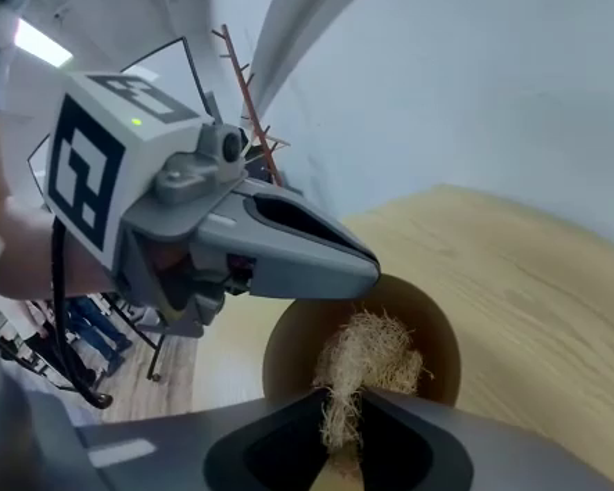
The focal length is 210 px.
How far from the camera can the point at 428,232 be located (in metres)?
0.297

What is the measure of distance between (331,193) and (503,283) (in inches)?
44.34

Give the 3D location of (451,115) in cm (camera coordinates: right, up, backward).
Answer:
(29.3, 29.6, -36.2)

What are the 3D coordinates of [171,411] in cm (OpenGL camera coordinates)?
(-87.1, -93.3, -94.0)

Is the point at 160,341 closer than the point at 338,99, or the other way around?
the point at 338,99

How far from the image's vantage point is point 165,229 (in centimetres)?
8.3

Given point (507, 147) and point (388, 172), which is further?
point (388, 172)

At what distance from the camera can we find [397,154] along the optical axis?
586 millimetres

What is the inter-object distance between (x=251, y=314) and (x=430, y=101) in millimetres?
564

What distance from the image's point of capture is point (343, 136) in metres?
0.835

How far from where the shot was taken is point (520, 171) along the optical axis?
26.2 cm

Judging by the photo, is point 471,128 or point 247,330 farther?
point 471,128

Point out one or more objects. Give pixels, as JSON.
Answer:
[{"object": "straw-coloured fibre scrubber", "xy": [367, 350]}]

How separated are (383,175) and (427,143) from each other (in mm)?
241

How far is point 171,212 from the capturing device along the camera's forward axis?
3.55 inches

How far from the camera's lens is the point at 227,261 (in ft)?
0.338

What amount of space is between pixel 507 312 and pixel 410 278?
0.377 feet

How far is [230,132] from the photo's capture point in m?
0.120
